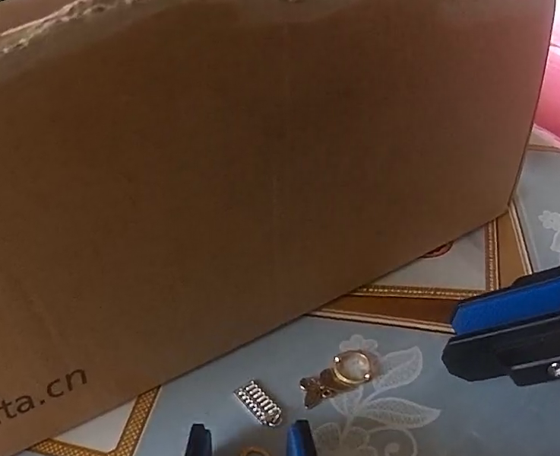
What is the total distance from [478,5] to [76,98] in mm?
118

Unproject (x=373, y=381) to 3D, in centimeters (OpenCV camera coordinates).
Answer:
(2.9, 4.6, 13.7)

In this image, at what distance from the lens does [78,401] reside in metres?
0.116

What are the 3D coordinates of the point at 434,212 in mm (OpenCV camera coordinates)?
(58, -7, 170)

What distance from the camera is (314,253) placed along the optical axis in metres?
0.142

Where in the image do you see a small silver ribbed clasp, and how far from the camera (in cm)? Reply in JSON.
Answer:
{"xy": [259, 403], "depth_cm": 13.0}

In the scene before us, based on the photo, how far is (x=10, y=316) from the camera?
0.298 ft

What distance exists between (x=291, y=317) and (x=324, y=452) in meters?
0.049

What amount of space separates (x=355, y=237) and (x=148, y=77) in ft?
0.288

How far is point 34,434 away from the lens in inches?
4.40

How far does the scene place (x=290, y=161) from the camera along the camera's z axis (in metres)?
0.117

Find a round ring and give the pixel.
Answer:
(337, 376)

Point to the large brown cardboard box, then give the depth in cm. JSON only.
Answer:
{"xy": [128, 211], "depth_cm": 9.8}

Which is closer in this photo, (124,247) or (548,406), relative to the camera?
(124,247)

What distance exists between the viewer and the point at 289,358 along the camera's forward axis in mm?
144

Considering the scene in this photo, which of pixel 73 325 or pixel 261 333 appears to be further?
pixel 261 333

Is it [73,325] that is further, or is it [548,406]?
[548,406]

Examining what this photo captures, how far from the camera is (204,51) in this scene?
0.088 meters

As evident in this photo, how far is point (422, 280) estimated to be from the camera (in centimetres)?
17.5

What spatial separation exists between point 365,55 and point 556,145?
207mm
